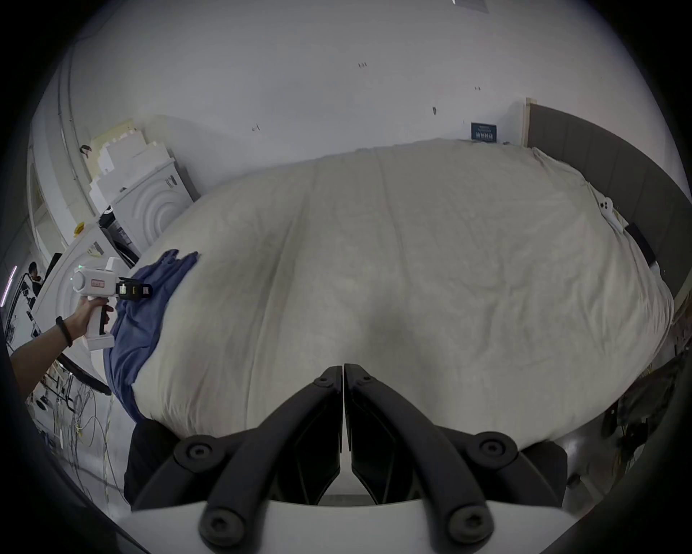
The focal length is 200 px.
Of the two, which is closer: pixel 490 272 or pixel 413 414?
pixel 413 414

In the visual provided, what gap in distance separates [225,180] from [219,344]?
1.285m

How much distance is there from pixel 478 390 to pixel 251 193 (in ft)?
2.825

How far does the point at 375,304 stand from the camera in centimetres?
27.3

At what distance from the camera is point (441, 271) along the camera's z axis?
28.7cm

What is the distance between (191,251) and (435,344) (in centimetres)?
64.7

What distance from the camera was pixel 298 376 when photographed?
8.82 inches

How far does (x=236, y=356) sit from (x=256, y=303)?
0.304ft

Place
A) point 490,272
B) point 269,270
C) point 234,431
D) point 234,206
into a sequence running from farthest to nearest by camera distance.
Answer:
point 234,206 → point 269,270 → point 490,272 → point 234,431

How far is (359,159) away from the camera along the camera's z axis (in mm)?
737

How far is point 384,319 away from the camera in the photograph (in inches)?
10.04

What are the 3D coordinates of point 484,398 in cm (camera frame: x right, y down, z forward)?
(14.9, 13.1, 16.4)

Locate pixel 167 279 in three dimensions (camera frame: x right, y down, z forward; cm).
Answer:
(-46.3, 0.5, 39.8)

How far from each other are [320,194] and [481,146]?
813 mm

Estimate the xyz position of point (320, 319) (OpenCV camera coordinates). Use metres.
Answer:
(-0.034, 0.057, 0.273)

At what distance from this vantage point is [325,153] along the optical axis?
1.005 m

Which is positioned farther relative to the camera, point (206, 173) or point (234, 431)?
point (206, 173)

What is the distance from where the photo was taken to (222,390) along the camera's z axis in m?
0.220

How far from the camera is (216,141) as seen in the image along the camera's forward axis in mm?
918

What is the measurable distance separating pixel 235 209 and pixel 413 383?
2.355ft

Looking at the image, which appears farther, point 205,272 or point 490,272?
point 205,272

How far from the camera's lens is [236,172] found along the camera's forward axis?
108.2 cm

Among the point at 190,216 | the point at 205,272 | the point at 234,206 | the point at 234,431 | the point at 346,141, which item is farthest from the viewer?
the point at 346,141
